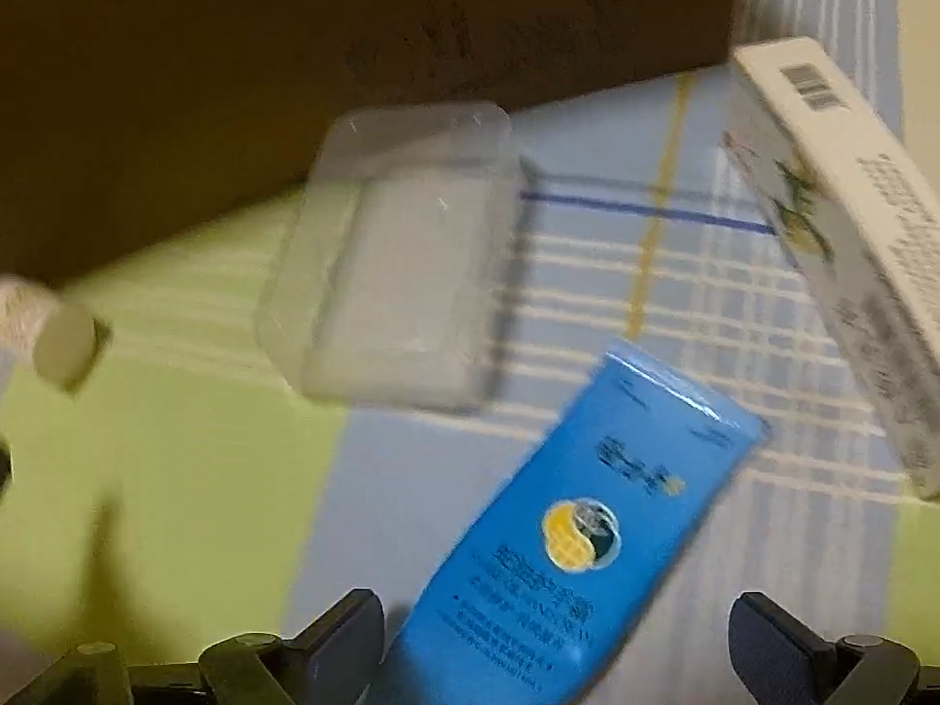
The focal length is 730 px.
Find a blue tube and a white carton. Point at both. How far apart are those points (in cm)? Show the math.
Blue tube: pixel (529, 608), depth ≈ 16.4 cm
White carton: pixel (924, 326), depth ≈ 14.6 cm
Gap across the image ≈ 10.9 cm
Depth gap = 16.4 − 14.6 = 1.8 cm
Total distance = √(gap across the image² + depth gap²) = √(10.9² + 1.8²) = 11.0 cm
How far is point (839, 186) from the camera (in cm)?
16.2
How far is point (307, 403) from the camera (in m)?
0.201
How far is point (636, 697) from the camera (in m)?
0.163
